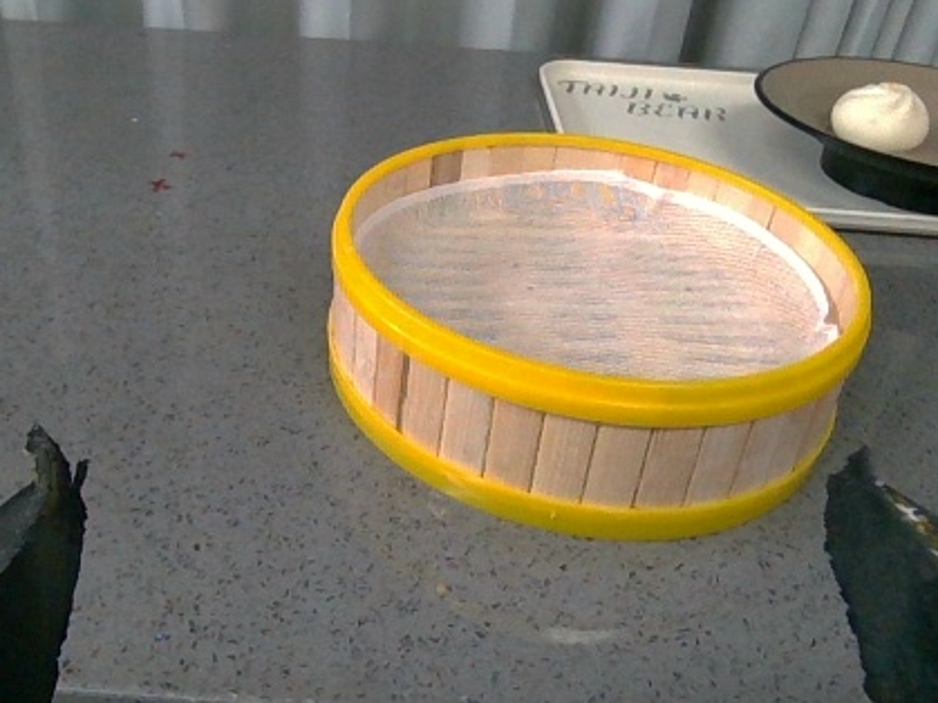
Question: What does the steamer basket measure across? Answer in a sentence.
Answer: The steamer basket is approximately 18.3 centimeters in width.

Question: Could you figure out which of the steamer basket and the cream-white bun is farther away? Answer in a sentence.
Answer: Given the steamer basket and the cream-white bun, the farther one from the lens is the cream-white bun.

